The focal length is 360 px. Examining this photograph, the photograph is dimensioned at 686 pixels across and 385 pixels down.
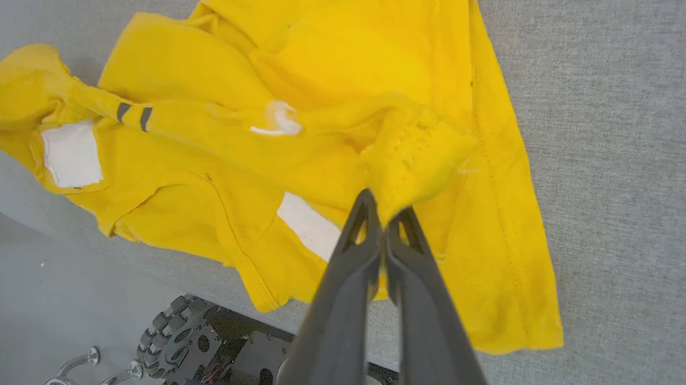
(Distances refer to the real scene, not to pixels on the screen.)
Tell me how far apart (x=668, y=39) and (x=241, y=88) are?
0.633ft

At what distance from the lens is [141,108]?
0.22m

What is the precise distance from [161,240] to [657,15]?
31.4cm

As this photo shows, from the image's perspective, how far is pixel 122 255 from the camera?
1.061ft

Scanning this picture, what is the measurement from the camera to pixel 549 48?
0.14 meters

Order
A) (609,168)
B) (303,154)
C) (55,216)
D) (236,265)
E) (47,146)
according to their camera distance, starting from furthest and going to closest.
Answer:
(55,216) → (47,146) → (236,265) → (303,154) → (609,168)

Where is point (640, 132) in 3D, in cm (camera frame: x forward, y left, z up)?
(13.0, -11.9, 2.4)

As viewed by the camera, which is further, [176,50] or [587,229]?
[176,50]

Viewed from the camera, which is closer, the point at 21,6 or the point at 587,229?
the point at 587,229

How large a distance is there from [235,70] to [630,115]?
18.6 cm

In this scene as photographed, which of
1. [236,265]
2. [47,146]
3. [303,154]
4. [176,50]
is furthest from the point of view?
[47,146]

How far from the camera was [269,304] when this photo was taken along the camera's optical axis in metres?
0.23

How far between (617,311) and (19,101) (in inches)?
16.58

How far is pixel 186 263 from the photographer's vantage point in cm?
28.7

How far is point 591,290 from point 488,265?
43 mm

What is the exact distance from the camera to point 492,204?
0.15m

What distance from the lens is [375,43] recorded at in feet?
0.51

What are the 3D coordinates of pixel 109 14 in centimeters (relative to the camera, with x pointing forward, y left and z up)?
(30.6, 20.3, 15.4)

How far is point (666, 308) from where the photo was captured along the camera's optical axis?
0.438ft

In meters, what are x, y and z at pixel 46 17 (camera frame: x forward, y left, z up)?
(0.370, 0.312, 0.184)

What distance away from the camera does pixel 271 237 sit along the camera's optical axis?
23.1 centimetres

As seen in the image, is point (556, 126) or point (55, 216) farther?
point (55, 216)

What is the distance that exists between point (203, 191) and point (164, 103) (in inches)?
2.55
